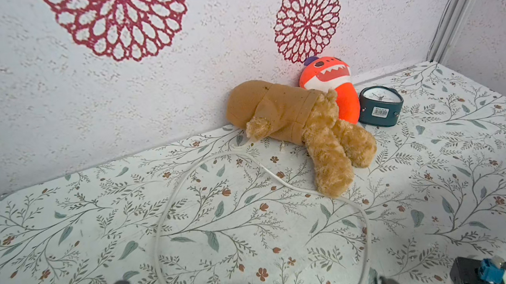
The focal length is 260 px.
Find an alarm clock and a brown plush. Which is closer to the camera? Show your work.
Alarm clock: at (380, 100), depth ≈ 55.6 cm
Brown plush: at (286, 113), depth ≈ 46.8 cm
Depths: 46.8 < 55.6
Answer: brown plush
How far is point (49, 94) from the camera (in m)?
0.440
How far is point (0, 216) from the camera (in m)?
0.454
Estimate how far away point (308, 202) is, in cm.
44.2
